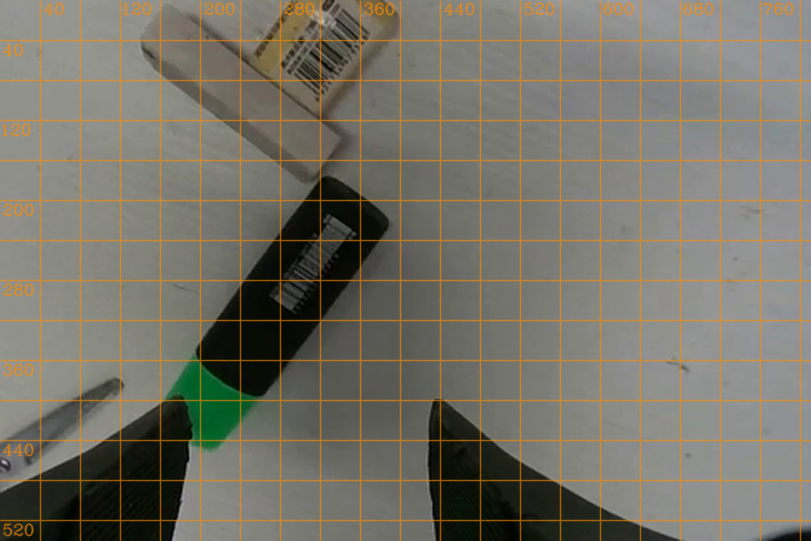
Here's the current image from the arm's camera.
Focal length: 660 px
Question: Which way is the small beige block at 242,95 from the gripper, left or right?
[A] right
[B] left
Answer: B

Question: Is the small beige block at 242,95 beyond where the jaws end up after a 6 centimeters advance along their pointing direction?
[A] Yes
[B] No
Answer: A

